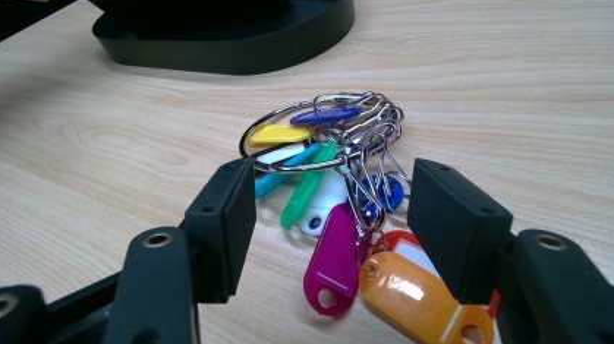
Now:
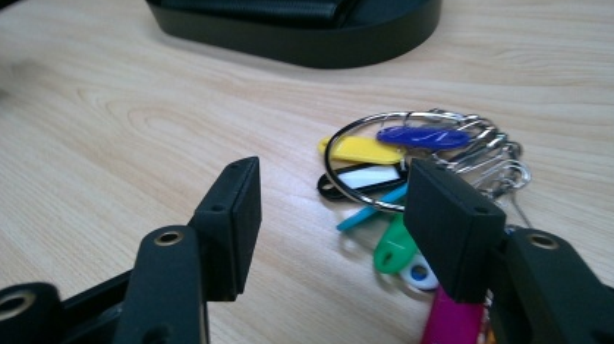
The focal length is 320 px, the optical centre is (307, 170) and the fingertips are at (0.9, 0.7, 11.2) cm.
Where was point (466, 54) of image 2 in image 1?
[374, 47]
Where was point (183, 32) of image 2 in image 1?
[132, 60]
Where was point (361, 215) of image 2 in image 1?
[270, 185]
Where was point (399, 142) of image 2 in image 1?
[306, 122]
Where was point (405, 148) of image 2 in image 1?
[311, 126]
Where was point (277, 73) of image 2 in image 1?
[212, 83]
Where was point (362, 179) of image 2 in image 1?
[277, 155]
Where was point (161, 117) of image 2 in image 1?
[108, 133]
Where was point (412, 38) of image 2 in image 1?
[329, 39]
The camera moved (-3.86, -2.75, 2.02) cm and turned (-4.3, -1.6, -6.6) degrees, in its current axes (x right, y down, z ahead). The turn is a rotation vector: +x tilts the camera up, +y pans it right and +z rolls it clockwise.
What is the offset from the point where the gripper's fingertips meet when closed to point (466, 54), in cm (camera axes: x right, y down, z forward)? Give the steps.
In image 1: (374, 47)
Lens distortion: small
Without the rotation = (374, 47) rotated by (4.3, 1.6, 6.6) degrees = (401, 27)
Shift in x = 401 - 466 = -65 px
Pixels from centre = 401 - 307 = 94 px
Depth = (focal length * move right - pixels from centre * move ahead) / shift = (320 * (-3.86) - 94 * 2.02) / (-65) = (-1235.2 - 189.88) / (-65) = -1425.08 / (-65) = 21.9 cm
Right of the camera: about 11.0 cm
Down from the camera: about -8.1 cm
From the fingertips = (right, down, depth) - fingertips = (11.0, -8.1, 21.9) - (0.9, 0.7, 11.2) = (10.1, -8.8, 10.7) cm
Between the fingers? no
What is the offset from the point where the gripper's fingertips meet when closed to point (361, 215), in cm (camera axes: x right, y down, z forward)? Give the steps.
In image 1: (270, 185)
Lens distortion: small
Without the rotation = (270, 185) rotated by (4.3, 1.6, 6.6) degrees = (279, 157)
Shift in x = 279 - 361 = -82 px
Pixels from centre = 279 - 307 = -28 px
Depth = (focal length * move right - pixels from centre * move ahead) / shift = (320 * (-3.86) - (-28) * 2.02) / (-82) = (-1235.2 - (-56.56)) / (-82) = -1178.64 / (-82) = 14.4 cm
Right of the camera = (x - centre x) * depth / focal length = (361 - 307) * 14.4 / 320 = 2.4 cm
Down from the camera = (y - centre y) * depth / focal length = (215 - 170) * 14.4 / 320 = 2.0 cm
From the fingertips = (right, down, depth) - fingertips = (2.4, 2.0, 14.4) - (0.9, 0.7, 11.2) = (1.5, 1.3, 3.2) cm
Between the fingers? no
